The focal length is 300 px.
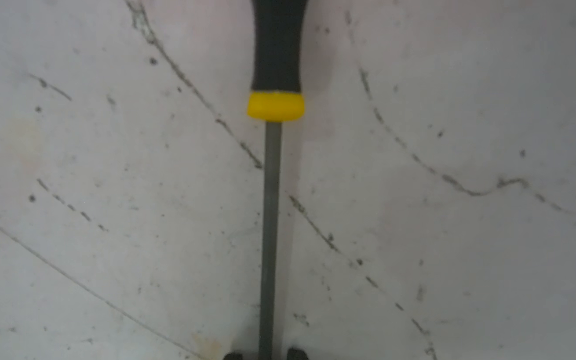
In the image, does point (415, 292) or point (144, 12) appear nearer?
point (144, 12)

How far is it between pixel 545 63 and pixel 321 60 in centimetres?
5.4

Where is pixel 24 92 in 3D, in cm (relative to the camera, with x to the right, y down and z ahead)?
(-6.8, -2.1, 7.1)

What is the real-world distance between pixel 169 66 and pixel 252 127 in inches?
0.97

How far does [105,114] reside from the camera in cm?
7.4

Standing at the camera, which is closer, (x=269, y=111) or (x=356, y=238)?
(x=269, y=111)

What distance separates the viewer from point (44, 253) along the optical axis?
8.1 centimetres

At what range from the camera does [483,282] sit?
9.2cm

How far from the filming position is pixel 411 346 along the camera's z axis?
9.5cm

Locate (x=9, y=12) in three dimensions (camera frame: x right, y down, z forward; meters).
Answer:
(-0.067, -0.038, 0.068)

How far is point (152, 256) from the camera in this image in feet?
0.273

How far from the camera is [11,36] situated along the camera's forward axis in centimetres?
6.9

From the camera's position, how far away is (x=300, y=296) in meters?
0.089

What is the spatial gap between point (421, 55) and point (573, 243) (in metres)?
0.068

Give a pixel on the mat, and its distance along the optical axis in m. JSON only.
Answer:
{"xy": [26, 170], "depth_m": 0.075}

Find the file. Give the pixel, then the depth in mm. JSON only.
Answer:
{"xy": [273, 216], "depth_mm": 80}

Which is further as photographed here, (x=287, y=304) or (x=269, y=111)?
(x=287, y=304)

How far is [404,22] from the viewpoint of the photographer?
7.5 centimetres

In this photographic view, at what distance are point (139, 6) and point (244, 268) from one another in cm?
6.9
